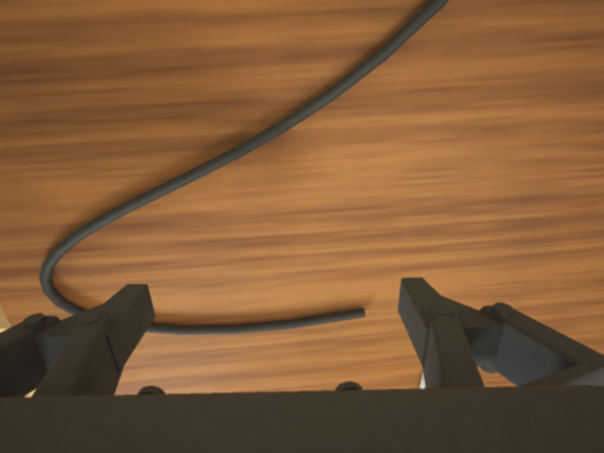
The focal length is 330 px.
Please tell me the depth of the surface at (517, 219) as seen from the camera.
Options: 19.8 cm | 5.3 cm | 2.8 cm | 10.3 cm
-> 19.8 cm
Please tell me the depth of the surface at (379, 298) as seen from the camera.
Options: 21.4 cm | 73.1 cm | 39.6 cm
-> 21.4 cm
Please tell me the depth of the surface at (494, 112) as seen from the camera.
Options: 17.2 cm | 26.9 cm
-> 17.2 cm
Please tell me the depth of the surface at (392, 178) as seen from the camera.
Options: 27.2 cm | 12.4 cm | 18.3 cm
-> 18.3 cm
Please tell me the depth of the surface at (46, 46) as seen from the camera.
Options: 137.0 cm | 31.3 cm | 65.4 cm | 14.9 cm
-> 14.9 cm
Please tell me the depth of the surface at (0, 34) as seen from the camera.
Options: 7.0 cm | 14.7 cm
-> 14.7 cm
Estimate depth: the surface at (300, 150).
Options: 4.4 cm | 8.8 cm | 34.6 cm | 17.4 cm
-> 17.4 cm
